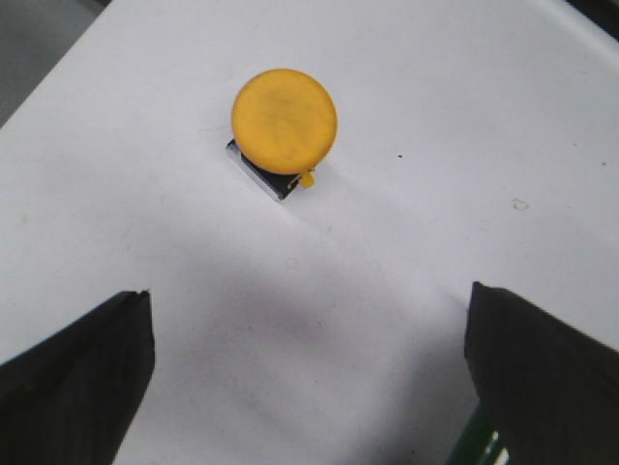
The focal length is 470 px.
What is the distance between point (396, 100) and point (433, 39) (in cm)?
4.2

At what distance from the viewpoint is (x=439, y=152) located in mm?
255

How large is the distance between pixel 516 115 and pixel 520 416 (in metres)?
0.212

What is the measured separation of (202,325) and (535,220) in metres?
0.182

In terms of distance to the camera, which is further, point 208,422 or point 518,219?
point 518,219

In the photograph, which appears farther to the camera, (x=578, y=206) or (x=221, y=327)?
(x=578, y=206)

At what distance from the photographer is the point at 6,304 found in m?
0.217

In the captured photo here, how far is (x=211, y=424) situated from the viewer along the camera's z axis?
223mm

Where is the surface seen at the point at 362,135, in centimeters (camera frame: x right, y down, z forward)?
(2.7, -4.0, 25.0)

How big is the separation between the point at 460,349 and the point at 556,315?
0.056 metres

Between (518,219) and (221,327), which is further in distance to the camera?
(518,219)

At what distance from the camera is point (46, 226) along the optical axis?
0.732 ft

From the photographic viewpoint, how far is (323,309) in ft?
0.778

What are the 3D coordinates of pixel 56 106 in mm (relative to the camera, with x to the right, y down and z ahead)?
(-122, -50, 230)

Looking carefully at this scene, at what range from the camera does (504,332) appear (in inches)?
3.75

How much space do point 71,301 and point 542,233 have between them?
24.0 centimetres

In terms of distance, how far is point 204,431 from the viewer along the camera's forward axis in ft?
0.731

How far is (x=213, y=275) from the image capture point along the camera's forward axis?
0.232 m

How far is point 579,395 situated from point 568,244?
0.211 m

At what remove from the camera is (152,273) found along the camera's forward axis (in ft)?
0.747

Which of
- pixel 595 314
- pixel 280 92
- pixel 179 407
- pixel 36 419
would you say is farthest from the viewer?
pixel 595 314

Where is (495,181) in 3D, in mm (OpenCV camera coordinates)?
(100, -16, 257)

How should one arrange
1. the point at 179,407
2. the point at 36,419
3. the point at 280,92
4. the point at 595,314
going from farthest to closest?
the point at 595,314 > the point at 179,407 > the point at 280,92 > the point at 36,419
